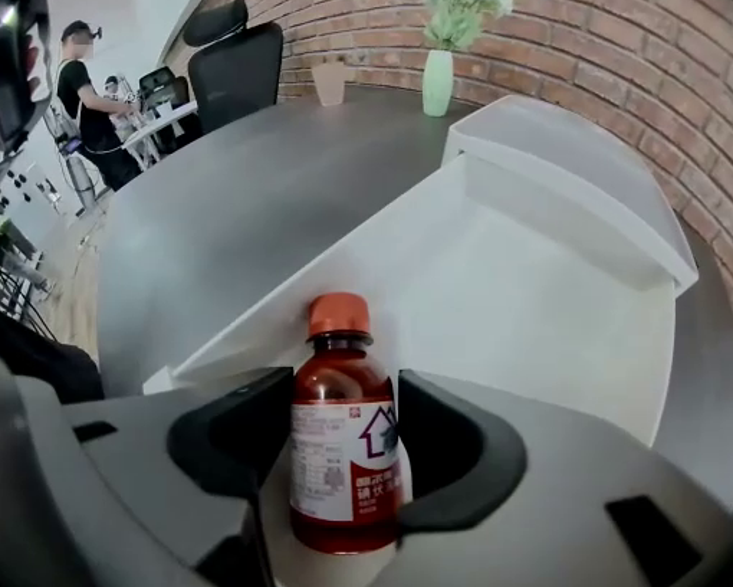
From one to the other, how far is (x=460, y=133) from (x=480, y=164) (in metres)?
0.027

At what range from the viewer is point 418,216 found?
126 mm

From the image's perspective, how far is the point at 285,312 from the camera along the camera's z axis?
9.8 cm

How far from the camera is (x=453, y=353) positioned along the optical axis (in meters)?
0.132

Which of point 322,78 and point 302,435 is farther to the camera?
point 322,78

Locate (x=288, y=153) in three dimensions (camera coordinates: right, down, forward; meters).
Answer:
(-0.120, -0.215, 0.280)

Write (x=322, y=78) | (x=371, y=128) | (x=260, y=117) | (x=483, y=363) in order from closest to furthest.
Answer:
(x=483, y=363)
(x=371, y=128)
(x=322, y=78)
(x=260, y=117)

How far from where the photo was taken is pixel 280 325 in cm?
10.0

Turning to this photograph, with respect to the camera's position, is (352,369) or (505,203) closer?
(352,369)

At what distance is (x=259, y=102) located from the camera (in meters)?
0.516

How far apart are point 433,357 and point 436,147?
0.290 meters

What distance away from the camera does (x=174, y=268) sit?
17.6 centimetres

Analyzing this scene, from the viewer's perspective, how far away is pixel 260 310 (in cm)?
8.8

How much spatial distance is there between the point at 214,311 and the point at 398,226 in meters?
0.154

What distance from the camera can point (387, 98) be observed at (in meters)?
0.420

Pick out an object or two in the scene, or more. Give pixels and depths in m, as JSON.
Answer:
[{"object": "small bottle", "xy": [348, 439], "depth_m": 0.074}, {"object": "open white box", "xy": [539, 285], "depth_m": 0.132}]

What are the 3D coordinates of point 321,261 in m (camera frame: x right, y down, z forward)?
(-0.020, -0.014, 0.095)

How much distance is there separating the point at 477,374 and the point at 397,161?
25.0 cm
